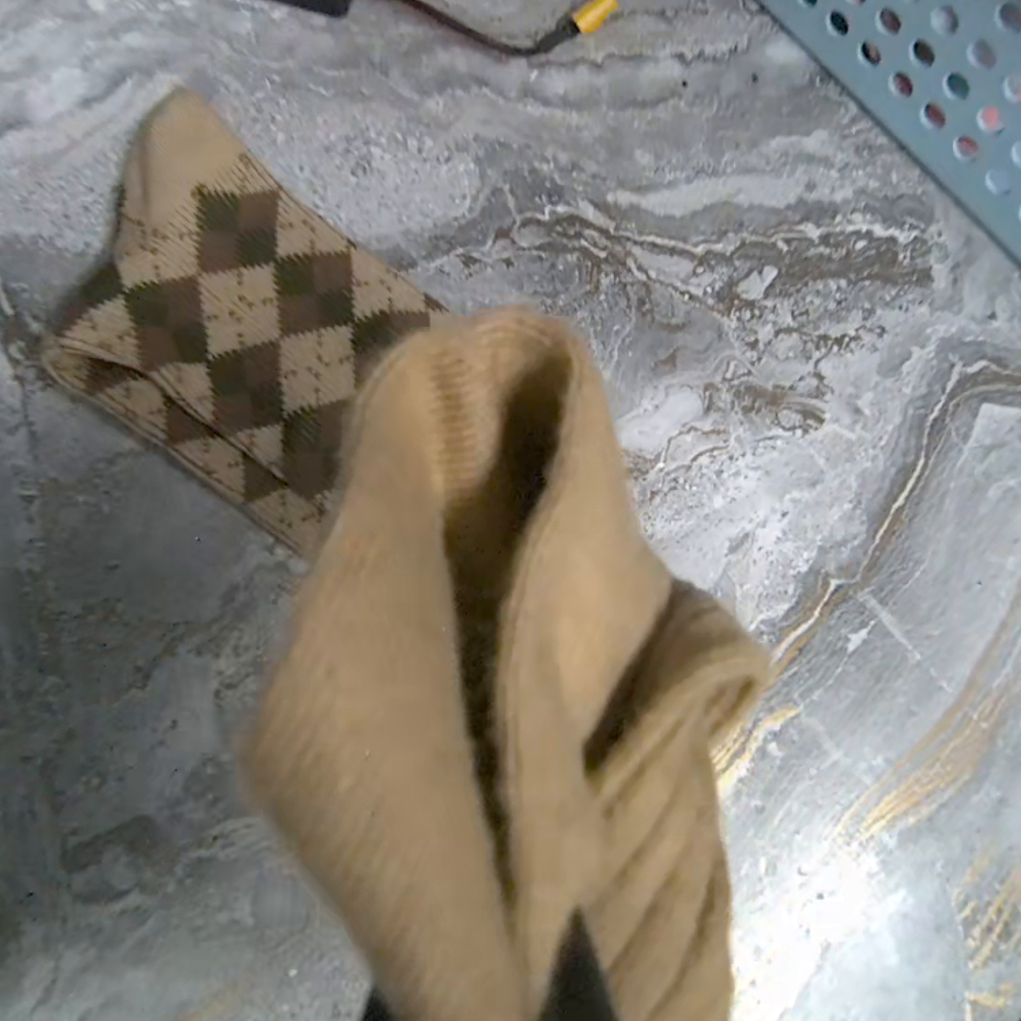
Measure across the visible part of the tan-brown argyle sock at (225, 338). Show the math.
True size ≈ 8.4 cm
Edges: (150, 444), (315, 212)
Size in the image = √((315 − 150)² + (444 − 212)²) = 285 px
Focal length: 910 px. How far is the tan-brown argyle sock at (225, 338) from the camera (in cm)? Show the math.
Depth = focal length × true size / size in the image = 910 × 8.4 / 285 = 26.8 cm
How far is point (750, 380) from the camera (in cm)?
29.8
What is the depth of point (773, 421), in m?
0.29
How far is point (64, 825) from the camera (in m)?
0.25
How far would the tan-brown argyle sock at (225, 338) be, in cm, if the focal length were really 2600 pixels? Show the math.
Depth = focal length × true size / size in the image = 2600 × 8.4 / 285 = 76.6 cm
